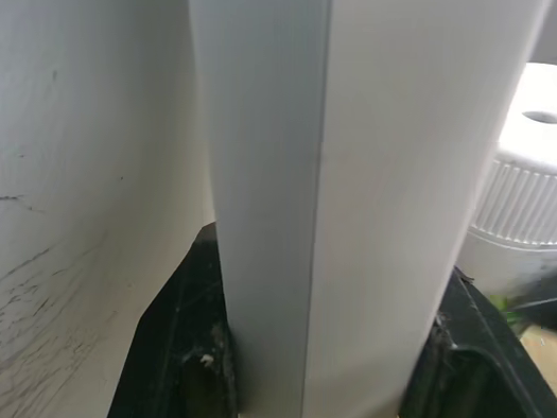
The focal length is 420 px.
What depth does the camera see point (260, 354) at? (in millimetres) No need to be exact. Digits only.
61
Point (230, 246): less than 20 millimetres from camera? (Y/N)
N
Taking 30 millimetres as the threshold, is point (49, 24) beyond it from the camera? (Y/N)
Y
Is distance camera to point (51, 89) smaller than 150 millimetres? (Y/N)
Y
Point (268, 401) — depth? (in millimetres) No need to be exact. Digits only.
66
